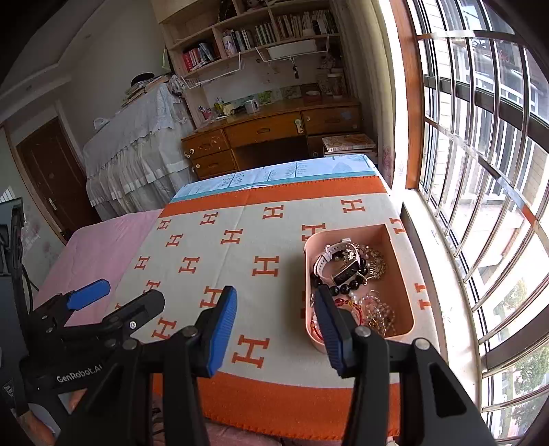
Find the distance between pixel (447,183) and the camera. Round it.
61 centimetres

Can you tell if pixel (447,246) is more than 120 centimetres away from the camera?
no

Looking at this photo, what's the depth of pixel (312,258)? Round it.
32 centimetres

What's the z-distance of pixel (357,183) from the camera? Round it.
47 centimetres

How much distance separates the camera from pixel (126,198)? Round it.
155 centimetres

How far away does pixel (362,198) sit from the point where this was shot? Round it.
43 centimetres

What distance separates pixel (240,126) from the camera? Round it.
115 centimetres

